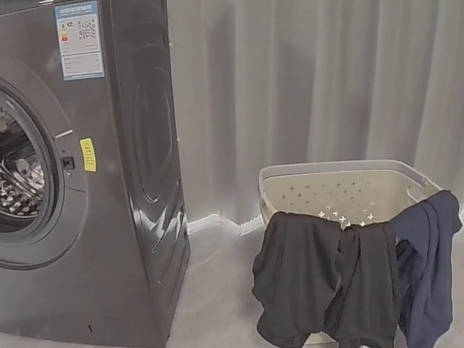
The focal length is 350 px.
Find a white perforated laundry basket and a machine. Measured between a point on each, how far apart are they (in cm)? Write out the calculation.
White perforated laundry basket: pixel (347, 189), depth ≈ 86.0 cm
Machine: pixel (19, 144), depth ≈ 82.0 cm
Gap across the image ≈ 88.1 cm
Depth gap = 86.0 - 82.0 = 4.0 cm
Distance = sqrt(gap across the image^2 + depth gap^2) = sqrt(88.1^2 + 4.0^2) = 88.2 cm
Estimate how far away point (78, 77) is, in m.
0.462
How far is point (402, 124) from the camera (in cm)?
111.7
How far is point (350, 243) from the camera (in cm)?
60.1
